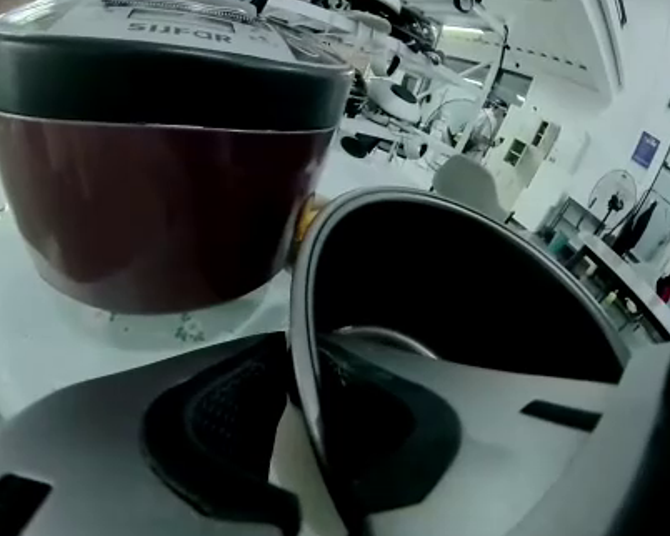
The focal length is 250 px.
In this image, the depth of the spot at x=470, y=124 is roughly 147.7 centimetres.
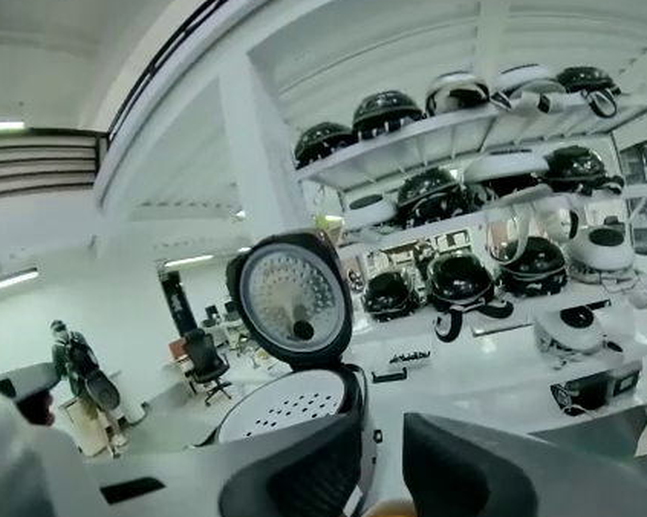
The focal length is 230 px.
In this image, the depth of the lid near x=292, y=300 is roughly 47.8 centimetres.
